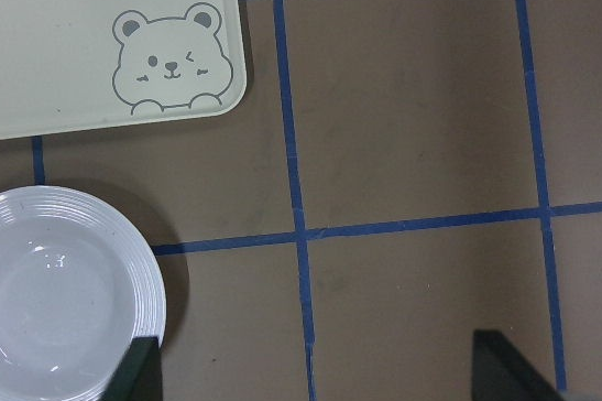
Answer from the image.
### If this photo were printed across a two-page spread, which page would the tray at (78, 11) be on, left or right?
Left

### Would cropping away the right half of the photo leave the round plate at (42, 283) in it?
Yes

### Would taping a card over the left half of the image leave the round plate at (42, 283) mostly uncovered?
No

